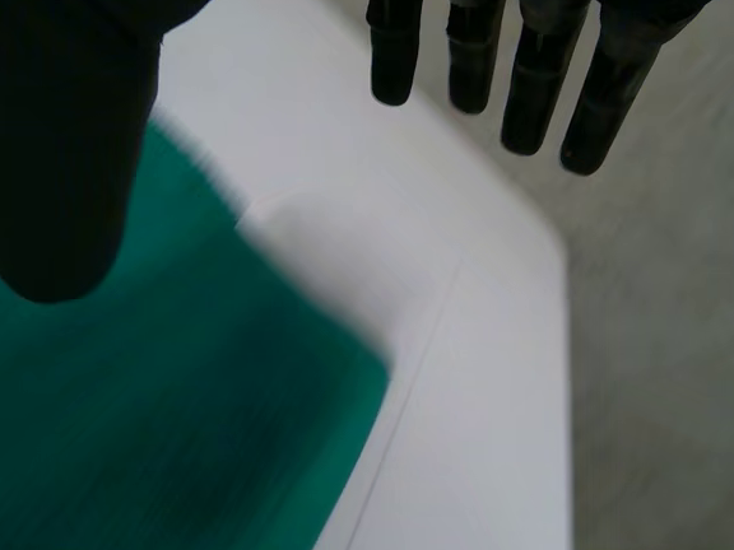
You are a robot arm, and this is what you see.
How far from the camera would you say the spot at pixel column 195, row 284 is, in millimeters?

About 223 mm.

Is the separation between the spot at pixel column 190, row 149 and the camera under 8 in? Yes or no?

No

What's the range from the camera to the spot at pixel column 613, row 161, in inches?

I'd estimate 22.4 in.

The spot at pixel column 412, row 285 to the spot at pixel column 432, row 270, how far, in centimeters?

Roughly 3.9 cm in a straight line.

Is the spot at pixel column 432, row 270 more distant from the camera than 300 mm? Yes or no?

Yes

